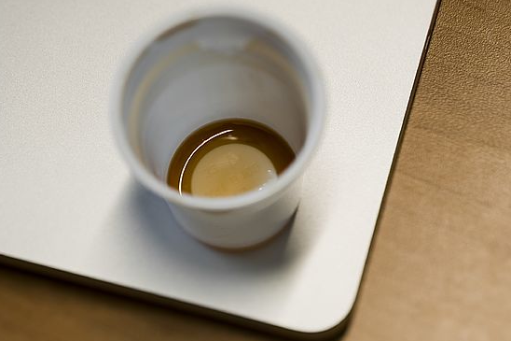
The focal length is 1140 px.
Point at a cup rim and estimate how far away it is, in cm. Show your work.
Location: (246, 197)
Edge pixels: (114, 130), (324, 91)
Size in the image = √((324 − 114)² + (130 − 91)²) = 214 px
True size ≈ 5.2 cm
Distance from the camera = focal length × true size / size in the image = 1140 × 5.2 / 214 = 27.7 cm
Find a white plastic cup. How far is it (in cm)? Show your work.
Location: (211, 93)
Edge pixels: (200, 15), (244, 247)
Size in the image = √((244 − 200)² + (247 − 15)²) = 236 px
True size ≈ 6.1 cm
Distance from the camera = focal length × true size / size in the image = 1140 × 6.1 / 236 = 29.5 cm
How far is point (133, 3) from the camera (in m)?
0.338
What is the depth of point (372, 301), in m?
0.321
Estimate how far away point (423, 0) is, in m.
0.340
